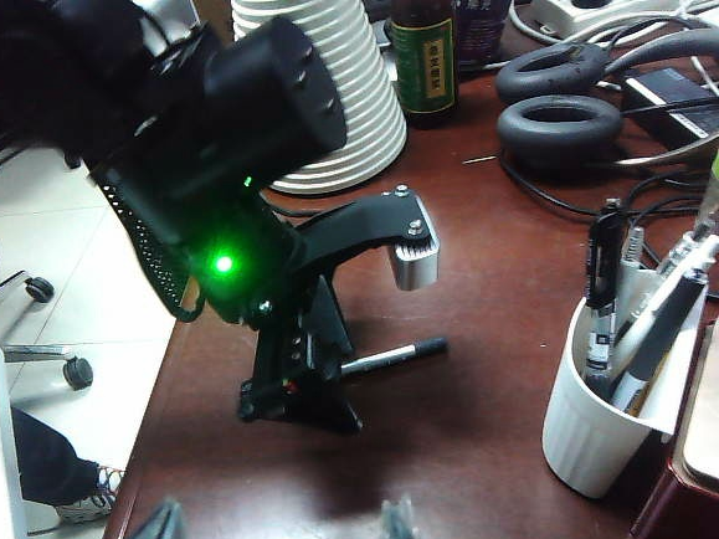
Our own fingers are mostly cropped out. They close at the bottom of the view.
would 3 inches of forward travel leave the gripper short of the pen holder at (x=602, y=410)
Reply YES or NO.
YES.
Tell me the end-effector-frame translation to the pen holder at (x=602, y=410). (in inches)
Right 5.0 inches, down 3.6 inches, forward 5.0 inches.
